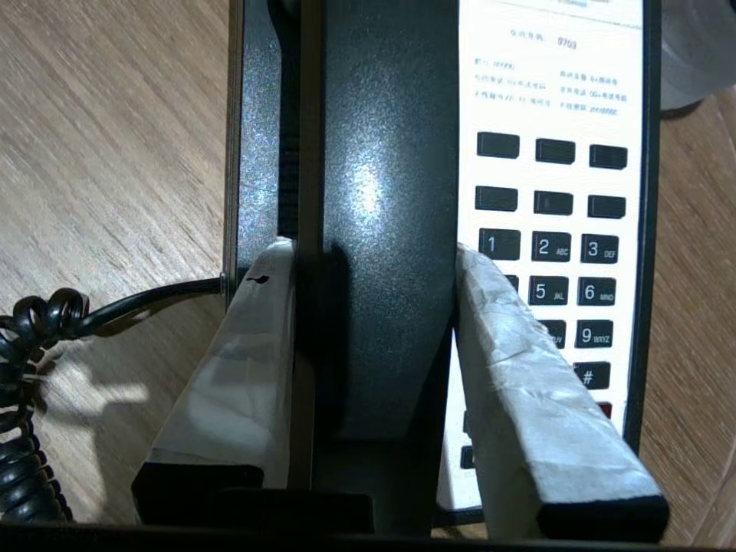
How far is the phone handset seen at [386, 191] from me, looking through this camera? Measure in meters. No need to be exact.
0.12
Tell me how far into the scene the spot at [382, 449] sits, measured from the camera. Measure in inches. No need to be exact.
5
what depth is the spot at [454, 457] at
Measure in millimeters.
166
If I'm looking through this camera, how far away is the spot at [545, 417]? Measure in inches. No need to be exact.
3
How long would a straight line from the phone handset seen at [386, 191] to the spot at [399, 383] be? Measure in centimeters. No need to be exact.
5
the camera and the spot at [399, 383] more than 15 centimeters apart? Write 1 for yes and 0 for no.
0
